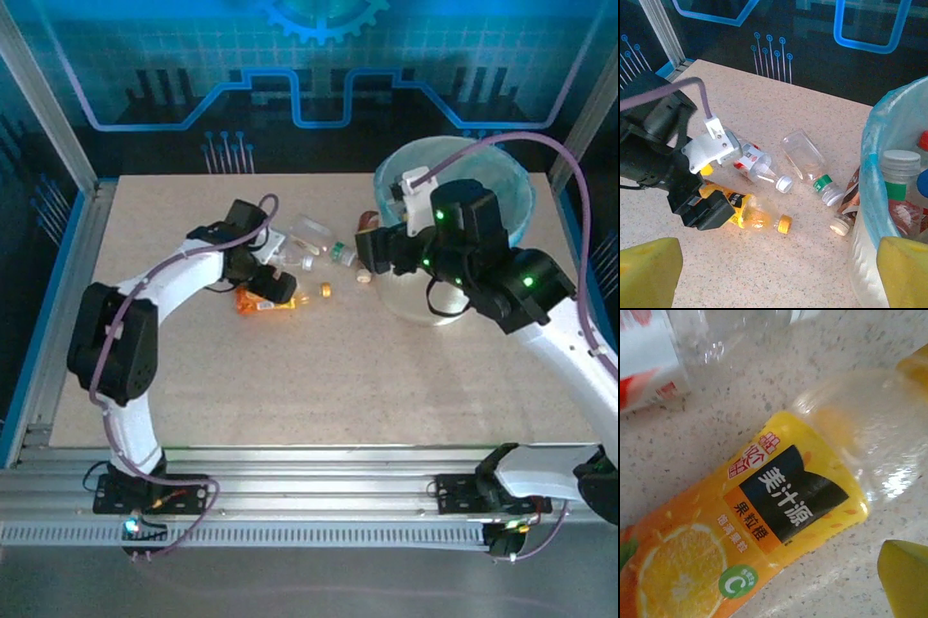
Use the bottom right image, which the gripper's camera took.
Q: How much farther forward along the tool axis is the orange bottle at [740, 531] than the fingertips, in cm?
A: 1.5 centimetres
